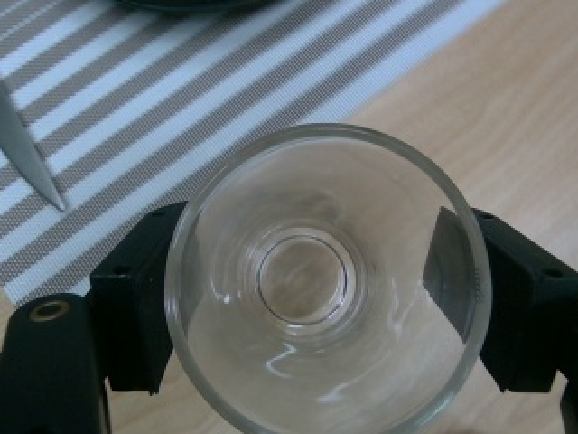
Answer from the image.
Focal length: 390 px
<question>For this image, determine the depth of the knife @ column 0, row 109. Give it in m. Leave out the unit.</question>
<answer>0.215</answer>
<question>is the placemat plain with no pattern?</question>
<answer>no, it's striped</answer>
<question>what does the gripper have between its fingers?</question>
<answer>it has a clear, round glass between its black fingers.</answer>
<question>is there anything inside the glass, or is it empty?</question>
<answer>the glass looks empty.</answer>
